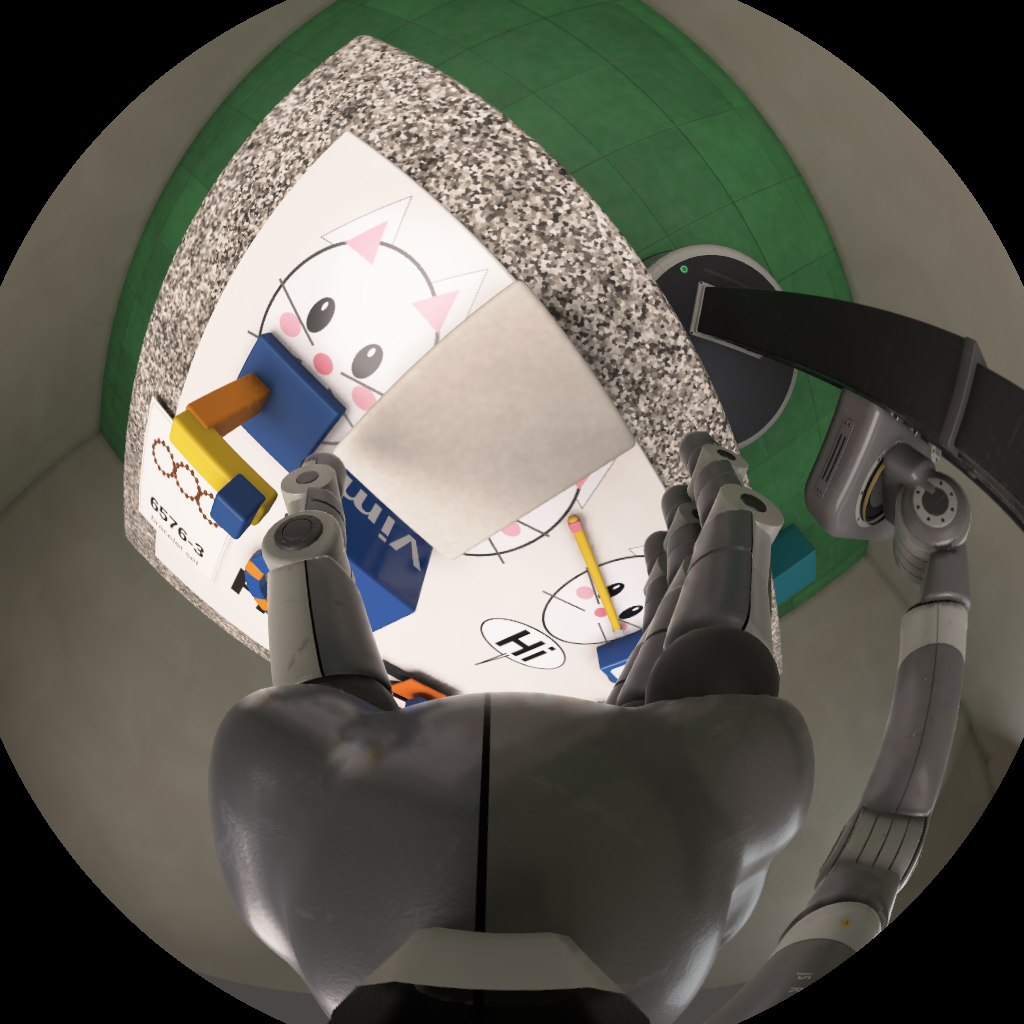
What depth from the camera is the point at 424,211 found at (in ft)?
0.660

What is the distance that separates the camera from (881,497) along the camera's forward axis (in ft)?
0.924

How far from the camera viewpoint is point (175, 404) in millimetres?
289

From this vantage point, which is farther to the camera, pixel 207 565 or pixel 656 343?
pixel 207 565

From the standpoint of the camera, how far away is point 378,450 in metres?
0.197

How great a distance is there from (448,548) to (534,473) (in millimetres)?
86

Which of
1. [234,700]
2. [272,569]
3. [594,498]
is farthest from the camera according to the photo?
[234,700]

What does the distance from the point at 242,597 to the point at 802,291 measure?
189.1 centimetres

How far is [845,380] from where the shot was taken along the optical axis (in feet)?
0.859

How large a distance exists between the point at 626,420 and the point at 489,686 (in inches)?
22.56

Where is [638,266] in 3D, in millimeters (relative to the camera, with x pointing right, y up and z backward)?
(115, 222, -234)

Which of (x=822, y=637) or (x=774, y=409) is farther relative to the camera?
(x=822, y=637)

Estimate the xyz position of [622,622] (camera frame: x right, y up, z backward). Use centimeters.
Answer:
(17.7, -17.7, -50.1)

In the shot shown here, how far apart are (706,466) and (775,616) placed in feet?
2.252

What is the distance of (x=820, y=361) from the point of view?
11.88 inches

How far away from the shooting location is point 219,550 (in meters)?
0.430

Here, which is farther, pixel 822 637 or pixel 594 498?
pixel 822 637

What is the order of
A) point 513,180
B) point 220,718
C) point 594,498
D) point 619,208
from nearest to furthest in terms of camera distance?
point 513,180 < point 594,498 < point 619,208 < point 220,718

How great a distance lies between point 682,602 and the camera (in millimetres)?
62

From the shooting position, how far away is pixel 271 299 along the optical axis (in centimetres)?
23.3

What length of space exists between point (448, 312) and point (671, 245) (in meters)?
0.955

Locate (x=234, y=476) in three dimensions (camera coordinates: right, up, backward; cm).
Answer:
(-21.8, 2.8, -20.1)

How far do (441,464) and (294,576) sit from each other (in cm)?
13.4
